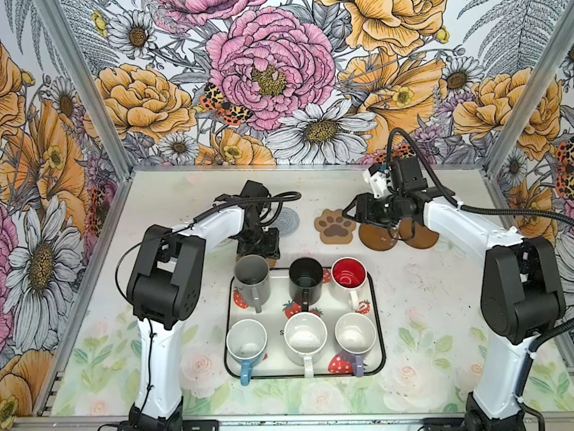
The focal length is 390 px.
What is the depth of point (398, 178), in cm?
80.4
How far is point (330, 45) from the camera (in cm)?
98.4
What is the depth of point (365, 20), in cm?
93.8
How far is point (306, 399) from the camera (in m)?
0.801
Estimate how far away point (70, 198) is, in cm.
98.1
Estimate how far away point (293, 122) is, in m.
1.161
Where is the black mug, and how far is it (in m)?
(305, 273), 0.936 m
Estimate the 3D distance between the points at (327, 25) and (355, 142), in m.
0.384
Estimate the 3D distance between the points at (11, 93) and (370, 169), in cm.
78.5
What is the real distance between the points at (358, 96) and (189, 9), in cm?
49.3
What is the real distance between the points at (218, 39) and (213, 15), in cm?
5.7
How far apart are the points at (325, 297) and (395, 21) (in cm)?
69.7
